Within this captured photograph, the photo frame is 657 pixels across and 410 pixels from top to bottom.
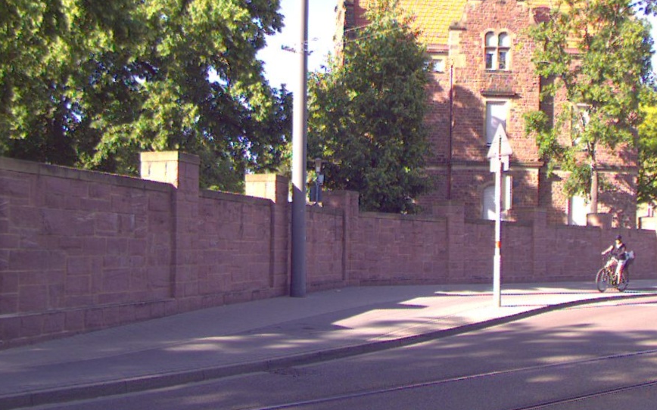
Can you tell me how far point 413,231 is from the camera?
2343 centimetres

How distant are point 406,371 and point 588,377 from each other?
6.79ft

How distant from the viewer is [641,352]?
10.6 m

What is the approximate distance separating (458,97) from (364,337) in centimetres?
3468

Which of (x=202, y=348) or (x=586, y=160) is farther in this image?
(x=586, y=160)

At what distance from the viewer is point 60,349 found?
8829mm

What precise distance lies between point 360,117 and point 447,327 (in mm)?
14272

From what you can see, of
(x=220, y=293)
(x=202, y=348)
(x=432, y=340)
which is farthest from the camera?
(x=220, y=293)

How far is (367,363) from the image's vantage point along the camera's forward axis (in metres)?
9.17

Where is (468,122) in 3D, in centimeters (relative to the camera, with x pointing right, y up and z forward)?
(809, 461, 4393)

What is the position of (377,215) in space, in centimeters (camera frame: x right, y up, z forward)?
(144, -33, 2235)

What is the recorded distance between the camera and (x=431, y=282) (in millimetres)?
21974

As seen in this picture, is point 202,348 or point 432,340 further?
point 432,340

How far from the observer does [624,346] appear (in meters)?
11.0

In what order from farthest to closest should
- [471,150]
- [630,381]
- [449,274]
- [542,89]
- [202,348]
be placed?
[471,150] > [542,89] > [449,274] > [202,348] > [630,381]

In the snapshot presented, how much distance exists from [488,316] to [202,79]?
21726 millimetres

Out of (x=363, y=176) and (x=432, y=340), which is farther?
(x=363, y=176)

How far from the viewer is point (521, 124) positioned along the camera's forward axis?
41.2 metres

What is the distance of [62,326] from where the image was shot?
10094 millimetres

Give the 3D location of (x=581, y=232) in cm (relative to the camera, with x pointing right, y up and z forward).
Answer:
(1012, -107, 3021)

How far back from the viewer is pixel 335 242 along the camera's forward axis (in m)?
20.9

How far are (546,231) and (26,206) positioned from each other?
73.8 ft

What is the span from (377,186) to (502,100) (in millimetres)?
21629
